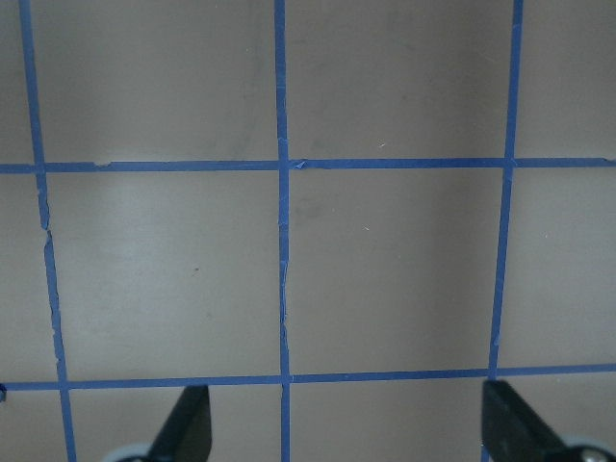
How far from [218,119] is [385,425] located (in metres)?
0.39

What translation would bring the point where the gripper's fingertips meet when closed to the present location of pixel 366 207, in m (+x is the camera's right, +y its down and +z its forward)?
(0.048, -0.084, 0.310)

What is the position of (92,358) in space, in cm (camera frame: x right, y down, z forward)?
(-23.5, 13.7, 48.5)

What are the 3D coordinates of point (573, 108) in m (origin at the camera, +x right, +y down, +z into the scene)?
(0.274, -0.129, 0.462)

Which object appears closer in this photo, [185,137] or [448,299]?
[185,137]

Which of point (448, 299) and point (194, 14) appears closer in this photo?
point (194, 14)

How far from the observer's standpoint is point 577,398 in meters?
0.52

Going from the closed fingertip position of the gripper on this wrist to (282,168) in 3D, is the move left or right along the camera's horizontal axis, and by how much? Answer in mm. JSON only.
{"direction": "left", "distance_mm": 40}

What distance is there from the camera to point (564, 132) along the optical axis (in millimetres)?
466

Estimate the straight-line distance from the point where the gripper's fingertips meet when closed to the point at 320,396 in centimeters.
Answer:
36.9

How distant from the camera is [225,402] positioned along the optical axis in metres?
0.50

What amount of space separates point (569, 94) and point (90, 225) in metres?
0.51

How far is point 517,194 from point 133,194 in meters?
0.40

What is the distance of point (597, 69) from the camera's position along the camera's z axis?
0.46 metres

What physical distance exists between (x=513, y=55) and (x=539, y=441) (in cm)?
43.6

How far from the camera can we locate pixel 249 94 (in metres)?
0.44

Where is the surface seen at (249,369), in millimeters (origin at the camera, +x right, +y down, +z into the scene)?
(-66, 152, 497)

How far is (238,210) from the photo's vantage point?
464 millimetres

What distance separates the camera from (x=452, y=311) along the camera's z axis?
1.629ft

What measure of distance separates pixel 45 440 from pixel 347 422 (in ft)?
1.12

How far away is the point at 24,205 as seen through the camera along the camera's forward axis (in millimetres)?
452

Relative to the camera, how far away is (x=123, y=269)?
1.539ft

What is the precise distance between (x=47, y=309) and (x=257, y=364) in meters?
0.23

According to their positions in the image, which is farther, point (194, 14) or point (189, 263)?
point (189, 263)

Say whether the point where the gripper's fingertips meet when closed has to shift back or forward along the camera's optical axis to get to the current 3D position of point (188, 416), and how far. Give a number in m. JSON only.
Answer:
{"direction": "back", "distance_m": 0.036}
